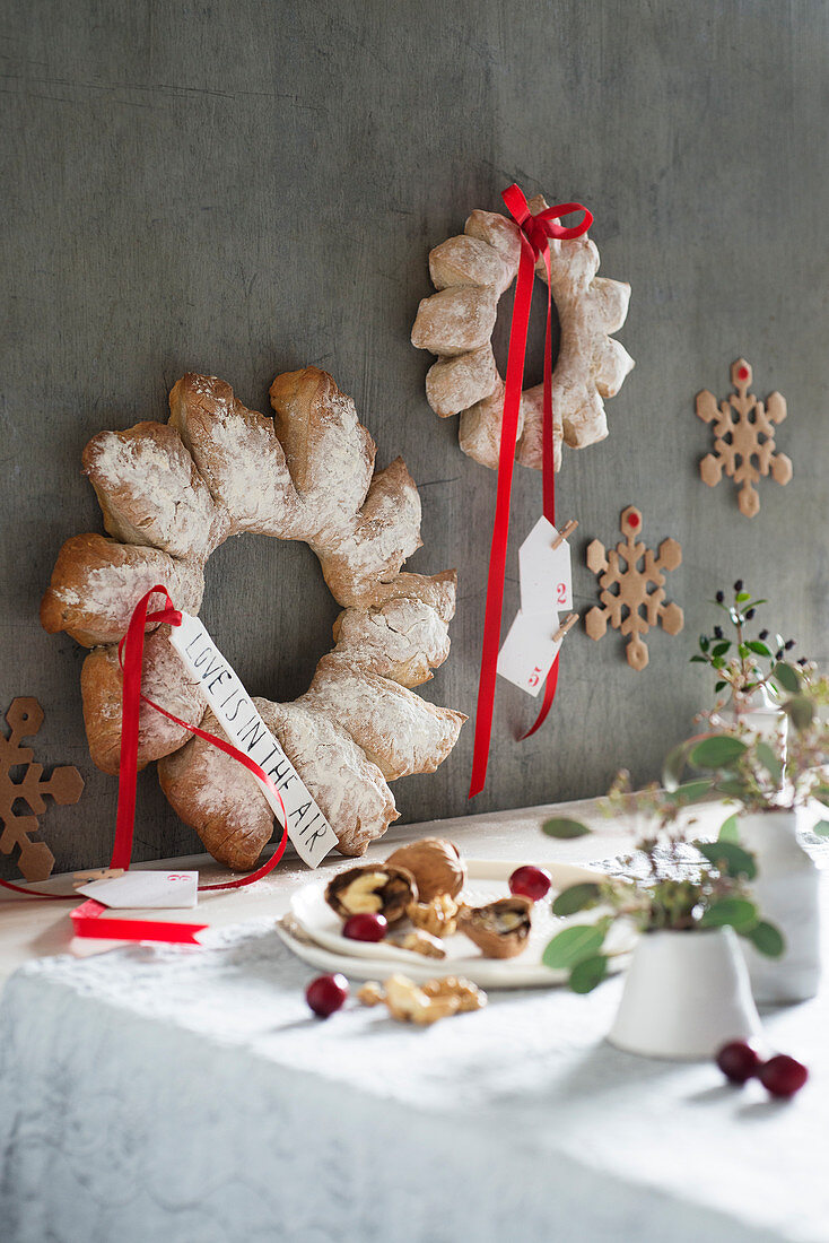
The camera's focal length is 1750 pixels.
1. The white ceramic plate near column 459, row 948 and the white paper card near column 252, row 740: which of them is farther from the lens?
white paper card
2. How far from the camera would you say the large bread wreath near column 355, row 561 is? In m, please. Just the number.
1.224
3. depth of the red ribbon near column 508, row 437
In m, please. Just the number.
1.309
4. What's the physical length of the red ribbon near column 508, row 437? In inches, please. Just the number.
17.4
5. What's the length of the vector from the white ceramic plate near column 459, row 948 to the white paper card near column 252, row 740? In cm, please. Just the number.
28.5
